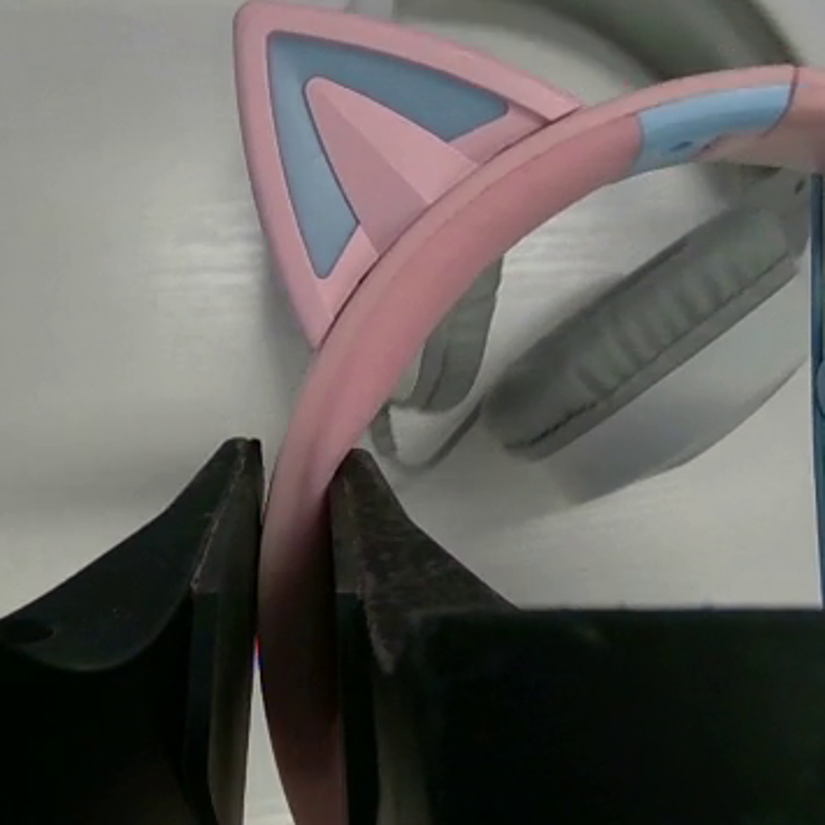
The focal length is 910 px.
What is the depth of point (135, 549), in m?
0.098
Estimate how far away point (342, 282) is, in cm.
12.5
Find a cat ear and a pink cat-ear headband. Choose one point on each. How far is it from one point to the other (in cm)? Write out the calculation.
Cat ear: pixel (368, 115), depth ≈ 12.9 cm
Pink cat-ear headband: pixel (333, 82), depth ≈ 13.0 cm
Difference in the image plane ≈ 0.7 cm
Depth difference = 13.0 − 12.9 = 0.1 cm
Distance = √(difference in the image plane² + depth difference²) = √(0.7² + 0.1²) = 0.7 cm
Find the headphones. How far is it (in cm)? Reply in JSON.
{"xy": [642, 377], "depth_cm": 25.4}
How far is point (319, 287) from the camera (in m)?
0.126
